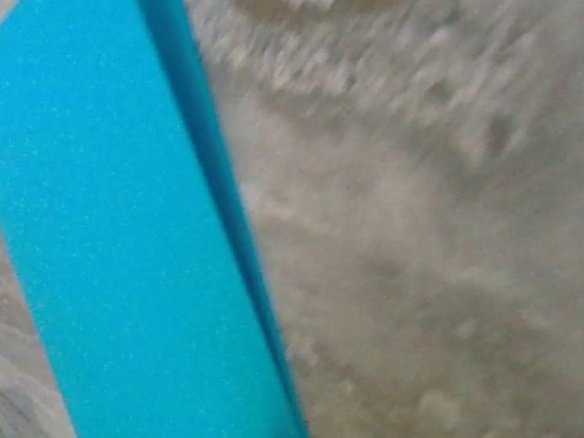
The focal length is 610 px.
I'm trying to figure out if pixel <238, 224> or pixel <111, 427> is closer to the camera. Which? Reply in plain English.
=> Measured from the camera, the closer of pixel <238, 224> and pixel <111, 427> is pixel <238, 224>.
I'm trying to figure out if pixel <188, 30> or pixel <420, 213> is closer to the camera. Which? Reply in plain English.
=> Measured from the camera, the closer of pixel <188, 30> and pixel <420, 213> is pixel <420, 213>.
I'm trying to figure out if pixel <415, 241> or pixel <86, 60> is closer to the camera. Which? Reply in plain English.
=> Measured from the camera, the closer of pixel <415, 241> and pixel <86, 60> is pixel <415, 241>.
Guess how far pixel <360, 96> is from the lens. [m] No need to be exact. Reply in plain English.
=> The camera sees pixel <360, 96> at a depth of 0.06m.
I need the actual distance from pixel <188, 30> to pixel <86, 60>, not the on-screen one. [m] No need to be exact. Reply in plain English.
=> Taking depth into account, pixel <188, 30> and pixel <86, 60> are 0.03m apart.
